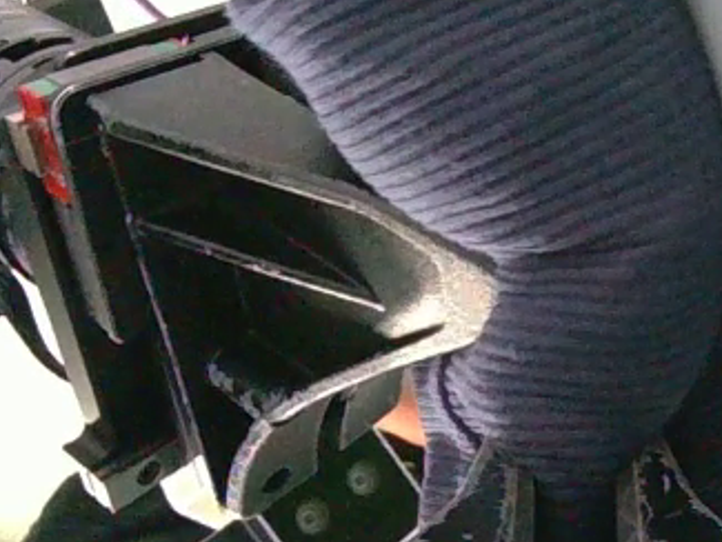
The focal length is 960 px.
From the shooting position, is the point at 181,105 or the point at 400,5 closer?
the point at 400,5

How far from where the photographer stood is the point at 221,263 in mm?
193

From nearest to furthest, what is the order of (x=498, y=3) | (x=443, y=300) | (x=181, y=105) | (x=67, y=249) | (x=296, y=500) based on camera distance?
(x=498, y=3) → (x=443, y=300) → (x=181, y=105) → (x=67, y=249) → (x=296, y=500)

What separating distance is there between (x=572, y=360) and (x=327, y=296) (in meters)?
0.063

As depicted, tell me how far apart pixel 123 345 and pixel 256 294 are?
0.108 feet

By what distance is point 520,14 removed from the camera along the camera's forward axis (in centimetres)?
10.6

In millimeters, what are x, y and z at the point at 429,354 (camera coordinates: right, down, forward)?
(11, 13, 153)

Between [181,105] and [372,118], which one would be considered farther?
[181,105]

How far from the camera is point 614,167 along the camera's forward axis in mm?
106

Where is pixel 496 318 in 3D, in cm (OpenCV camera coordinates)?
(1.7, 0.6, 11.7)

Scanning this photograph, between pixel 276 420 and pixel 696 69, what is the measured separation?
0.115m

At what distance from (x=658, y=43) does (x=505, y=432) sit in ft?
0.163

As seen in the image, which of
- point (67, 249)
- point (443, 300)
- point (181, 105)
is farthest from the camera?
point (67, 249)

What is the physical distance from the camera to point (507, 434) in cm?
11.6

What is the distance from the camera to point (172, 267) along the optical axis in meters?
0.187

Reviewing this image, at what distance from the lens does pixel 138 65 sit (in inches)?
6.84

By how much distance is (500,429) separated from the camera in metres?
0.117

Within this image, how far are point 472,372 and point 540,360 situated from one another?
0.036 feet

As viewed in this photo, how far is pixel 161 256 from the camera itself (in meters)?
0.185

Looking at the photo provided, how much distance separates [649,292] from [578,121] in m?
0.022

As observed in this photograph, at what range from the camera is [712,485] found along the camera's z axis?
0.126 meters

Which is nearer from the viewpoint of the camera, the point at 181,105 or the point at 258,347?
the point at 181,105

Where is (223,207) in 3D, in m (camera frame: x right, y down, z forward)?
(-0.023, -0.011, 0.178)
